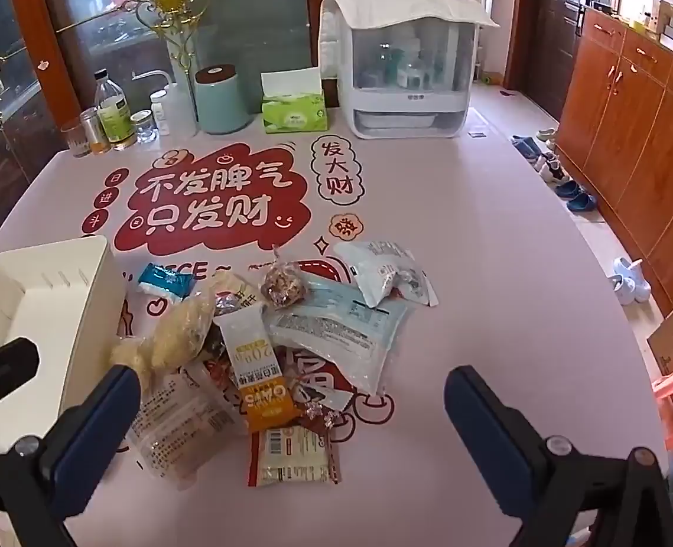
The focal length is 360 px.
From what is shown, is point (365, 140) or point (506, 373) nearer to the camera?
point (506, 373)

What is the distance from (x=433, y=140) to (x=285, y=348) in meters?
0.526

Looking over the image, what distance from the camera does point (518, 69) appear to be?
2556 mm

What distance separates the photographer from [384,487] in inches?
11.94

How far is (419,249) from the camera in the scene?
1.631ft

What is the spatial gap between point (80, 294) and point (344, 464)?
0.428 metres

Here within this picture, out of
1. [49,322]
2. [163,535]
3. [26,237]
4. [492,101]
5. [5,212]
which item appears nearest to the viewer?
[163,535]

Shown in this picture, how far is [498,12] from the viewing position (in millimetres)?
2361

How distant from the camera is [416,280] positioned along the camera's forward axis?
45.6 cm

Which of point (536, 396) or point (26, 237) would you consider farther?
point (26, 237)

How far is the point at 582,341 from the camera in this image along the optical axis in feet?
1.311

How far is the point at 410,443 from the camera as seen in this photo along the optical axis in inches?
13.08

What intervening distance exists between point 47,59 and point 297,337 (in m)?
0.868

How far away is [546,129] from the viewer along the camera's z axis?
7.386ft

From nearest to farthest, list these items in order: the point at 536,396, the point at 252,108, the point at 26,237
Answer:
the point at 536,396 < the point at 26,237 < the point at 252,108

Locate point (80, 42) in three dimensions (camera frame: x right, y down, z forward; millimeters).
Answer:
(-578, -542, 553)

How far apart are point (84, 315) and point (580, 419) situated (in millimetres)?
577

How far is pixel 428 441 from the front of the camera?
0.333m

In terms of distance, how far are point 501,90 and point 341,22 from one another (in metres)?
2.907

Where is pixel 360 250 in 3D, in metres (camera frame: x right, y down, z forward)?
(0.028, -0.026, 0.424)

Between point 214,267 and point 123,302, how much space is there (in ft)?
0.455

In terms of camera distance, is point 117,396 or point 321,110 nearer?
point 117,396

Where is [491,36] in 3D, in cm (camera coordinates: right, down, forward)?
(150.3, -212.5, 257.9)
